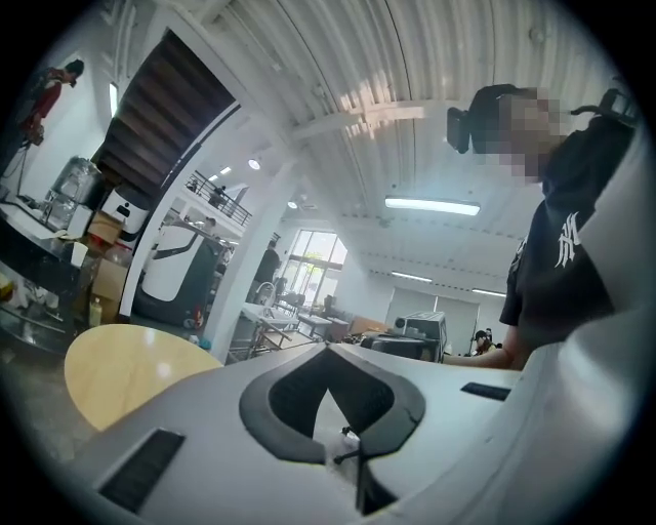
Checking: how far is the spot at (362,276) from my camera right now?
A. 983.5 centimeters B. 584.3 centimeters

B

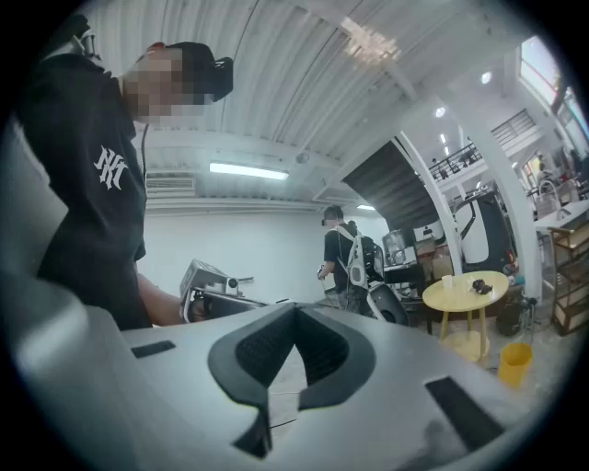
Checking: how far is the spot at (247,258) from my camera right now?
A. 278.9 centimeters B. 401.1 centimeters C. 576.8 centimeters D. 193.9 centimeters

A

